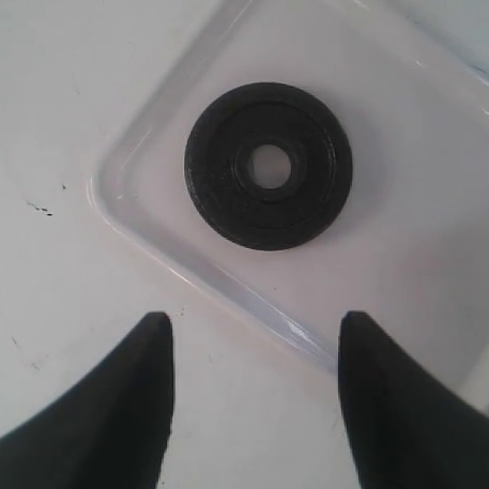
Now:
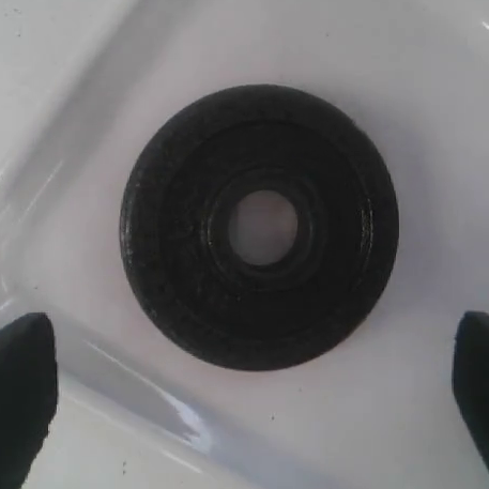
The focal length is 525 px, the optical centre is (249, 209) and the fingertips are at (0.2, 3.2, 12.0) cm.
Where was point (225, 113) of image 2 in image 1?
[246, 97]
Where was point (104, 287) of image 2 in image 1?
[173, 197]
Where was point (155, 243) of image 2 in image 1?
[204, 168]
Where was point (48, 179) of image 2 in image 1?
[148, 131]
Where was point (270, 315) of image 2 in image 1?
[272, 216]
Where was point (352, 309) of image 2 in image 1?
[323, 215]
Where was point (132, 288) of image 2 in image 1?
[189, 193]
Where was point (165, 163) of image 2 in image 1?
[210, 124]
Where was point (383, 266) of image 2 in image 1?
[342, 190]
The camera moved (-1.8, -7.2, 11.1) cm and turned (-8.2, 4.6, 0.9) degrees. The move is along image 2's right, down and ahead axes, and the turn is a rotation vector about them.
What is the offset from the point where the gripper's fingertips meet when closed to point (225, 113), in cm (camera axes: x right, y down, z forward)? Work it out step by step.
In image 1: (246, 97)
Lens distortion: small
Corrected for the turn = (246, 97) rotated by (8.2, -4.6, -0.9) degrees = (200, 15)
Disparity in y = 15 - 113 = -98 px
Pixels from centre = 15 - 209 = -194 px
Depth = (focal length × move down - pixels from centre × move ahead) / disparity = (525 × (-7.2) - (-194) × 11.1) / (-98) = (-3780 - (-2153.4)) / (-98) = -1626.6 / (-98) = 16.6 cm
Right of the camera = (x - centre x) × depth / focal length = (225 - 249) × 16.6 / 525 = -0.8 cm
Down from the camera = (y - centre y) × depth / focal length = (113 - 209) × 16.6 / 525 = -3.0 cm
Offset = (right, down, depth) - fingertips = (-0.8, -3.0, 16.6) - (0.2, 3.2, 12.0) = (-1.0, -6.2, 4.6) cm
Between the fingers? no
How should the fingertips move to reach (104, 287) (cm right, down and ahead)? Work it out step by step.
In image 1: (173, 197)
Lens distortion: small
Corrected for the turn = (173, 197) rotated by (8.2, -4.6, -0.9) degrees = (127, 122)
Disparity in y = 122 - 287 = -165 px
Pixels from centre = 122 - 209 = -87 px
Depth = (focal length × move down - pixels from centre × move ahead) / disparity = (525 × (-7.2) - (-87) × 11.1) / (-165) = (-3780 - (-965.7)) / (-165) = -2814.3 / (-165) = 17.1 cm
Right of the camera = (x - centre x) × depth / focal length = (104 - 249) × 17.1 / 525 = -4.7 cm
Down from the camera = (y - centre y) × depth / focal length = (287 - 209) × 17.1 / 525 = 2.5 cm
Offset = (right, down, depth) - fingertips = (-4.7, 2.5, 17.1) - (0.2, 3.2, 12.0) = (-4.9, -0.7, 5.1) cm
Between the fingers? no
